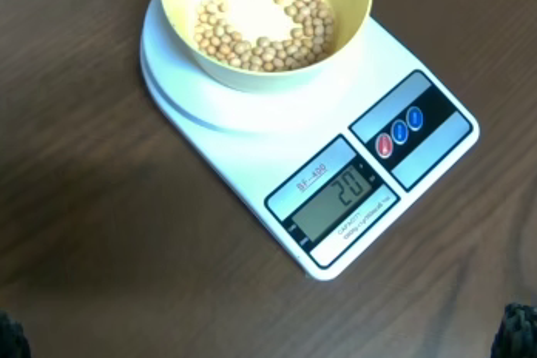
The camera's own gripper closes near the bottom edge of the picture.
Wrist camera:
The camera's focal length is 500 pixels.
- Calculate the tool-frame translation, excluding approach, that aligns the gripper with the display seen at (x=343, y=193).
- 1.9 inches right; 3.0 inches down.
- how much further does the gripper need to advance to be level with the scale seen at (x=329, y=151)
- 8.4 inches.
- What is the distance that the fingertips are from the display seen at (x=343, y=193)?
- 8.5 inches.
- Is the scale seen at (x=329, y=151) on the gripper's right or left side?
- Right.
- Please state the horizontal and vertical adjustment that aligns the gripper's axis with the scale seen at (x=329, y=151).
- 1.6 inches right; 2.2 inches down.
